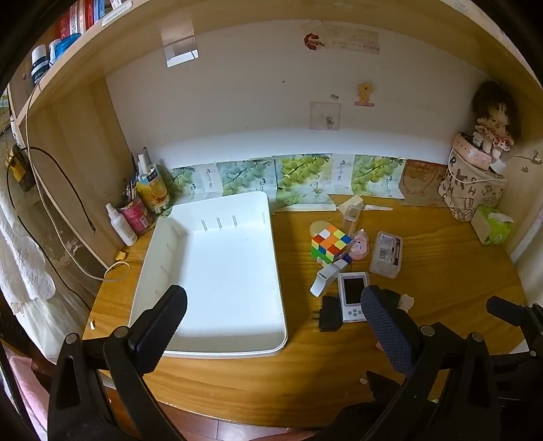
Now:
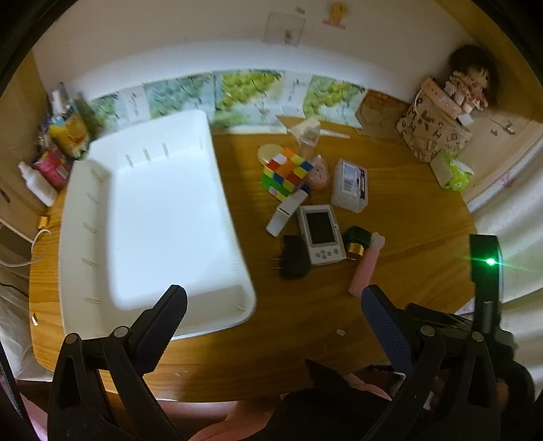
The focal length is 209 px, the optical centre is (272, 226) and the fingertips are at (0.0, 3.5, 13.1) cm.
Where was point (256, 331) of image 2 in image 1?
[287, 371]
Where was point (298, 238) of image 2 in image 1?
[335, 298]
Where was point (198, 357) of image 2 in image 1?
[233, 383]
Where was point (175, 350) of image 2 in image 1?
[215, 374]
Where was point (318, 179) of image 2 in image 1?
[358, 250]
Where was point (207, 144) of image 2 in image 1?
[268, 219]
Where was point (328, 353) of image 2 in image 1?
[348, 399]
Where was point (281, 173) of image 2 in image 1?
[324, 246]
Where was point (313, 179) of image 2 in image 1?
[354, 251]
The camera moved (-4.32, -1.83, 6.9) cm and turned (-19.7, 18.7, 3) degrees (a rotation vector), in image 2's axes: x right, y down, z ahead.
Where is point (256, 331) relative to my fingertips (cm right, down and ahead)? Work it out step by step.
Match in image 1: (287, 371)
Lens distortion: too large to triangulate
Estimated depth ~ 25.2 cm
Right of the camera ~ -2.2 cm
Down from the camera ~ 14.0 cm
From the fingertips = (right, down, depth) - fingertips = (-2.2, 14.0, 25.2) - (0.0, 3.5, 13.1) = (-2.2, 10.5, 12.1) cm
Between the fingers? no
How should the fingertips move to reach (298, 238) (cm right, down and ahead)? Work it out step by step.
Match in image 1: (335, 298)
Lens distortion: too large to triangulate
Estimated depth ~ 29.7 cm
Right of the camera = (x - centre x) * depth / focal length = (298 - 272) * 29.7 / 209 = 3.7 cm
Down from the camera = (y - centre y) * depth / focal length = (238 - 226) * 29.7 / 209 = 1.7 cm
From the fingertips = (right, down, depth) - fingertips = (3.7, 1.7, 29.7) - (0.0, 3.5, 13.1) = (3.7, -1.8, 16.6) cm
Between the fingers? no
